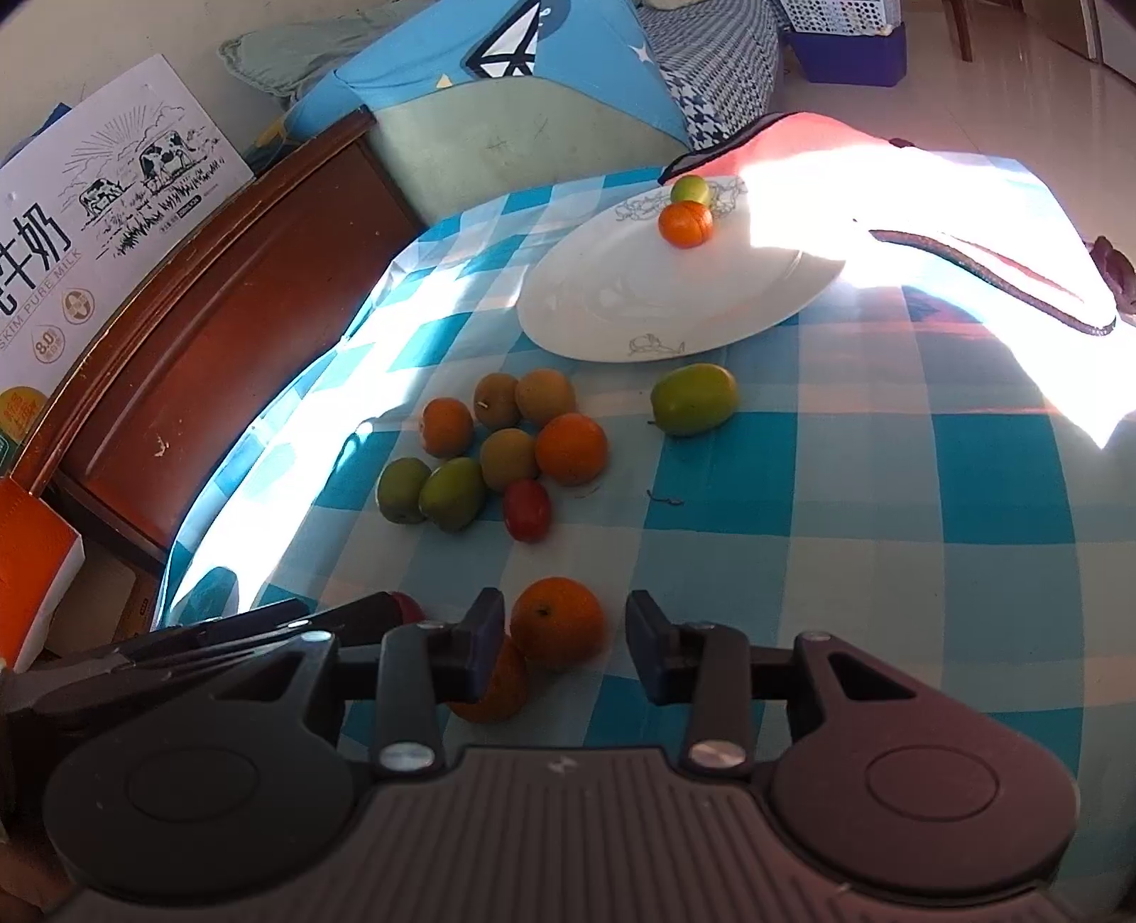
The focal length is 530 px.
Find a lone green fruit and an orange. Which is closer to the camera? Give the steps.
Lone green fruit: at (694, 397), depth ≈ 20.2 cm
Orange: at (559, 624), depth ≈ 16.7 cm
Comparison: 16.7 < 20.2
Closer: orange
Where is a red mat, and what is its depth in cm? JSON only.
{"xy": [817, 141], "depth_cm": 28.5}
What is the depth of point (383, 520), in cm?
27.5
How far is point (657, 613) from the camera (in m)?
0.114
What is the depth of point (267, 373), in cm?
41.6
